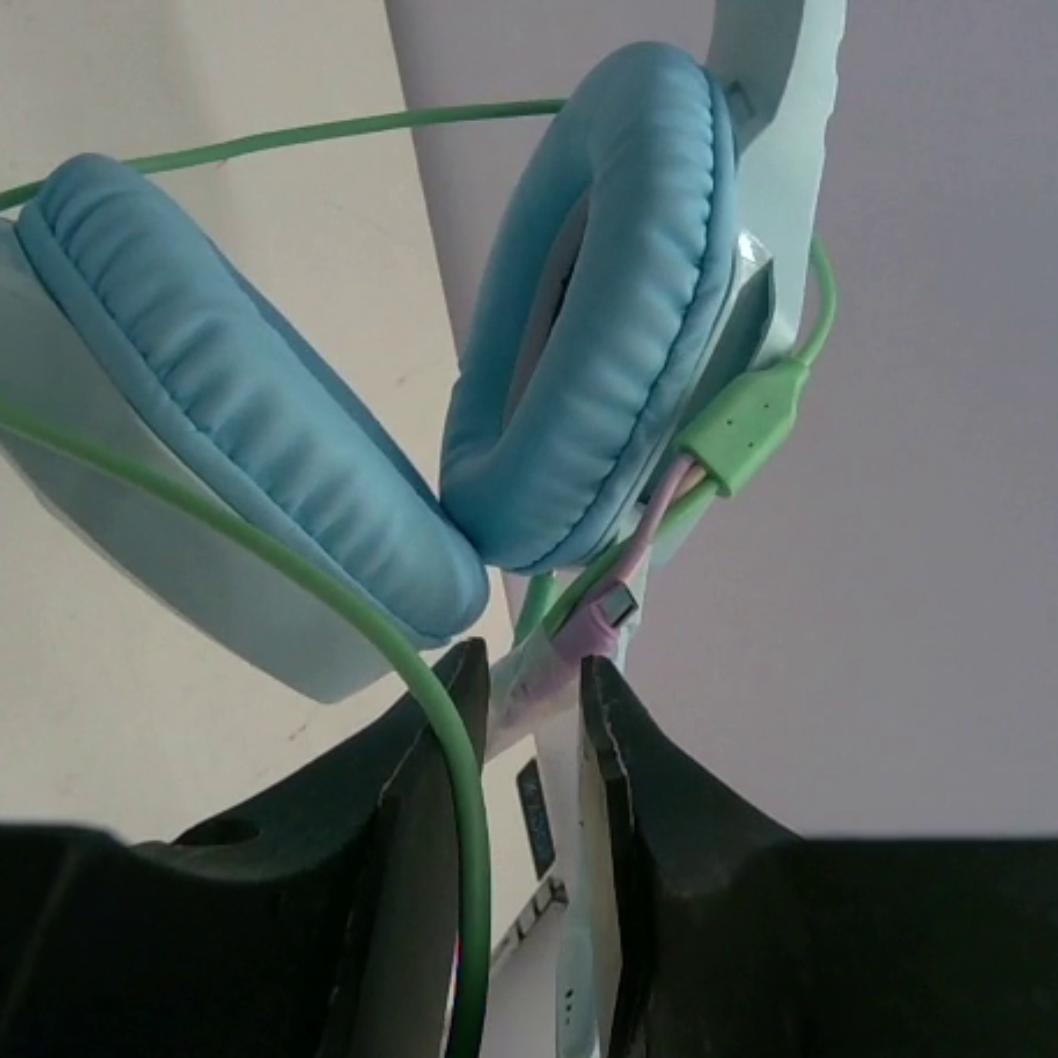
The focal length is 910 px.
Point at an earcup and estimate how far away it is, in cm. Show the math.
Position in the image: (542, 475)
Endpoints: (502, 567), (689, 56)
Size in the image = sqrt((689 - 502)^2 + (567 - 56)^2) = 544 px
Real size ≈ 10.7 cm
Depth = focal length * real size / size in the image = 910 * 10.7 / 544 = 17.9 cm
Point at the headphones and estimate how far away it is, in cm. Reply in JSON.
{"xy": [130, 371], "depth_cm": 15.5}
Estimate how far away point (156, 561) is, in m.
0.169
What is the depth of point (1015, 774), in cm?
58.9
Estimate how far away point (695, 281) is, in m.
0.163
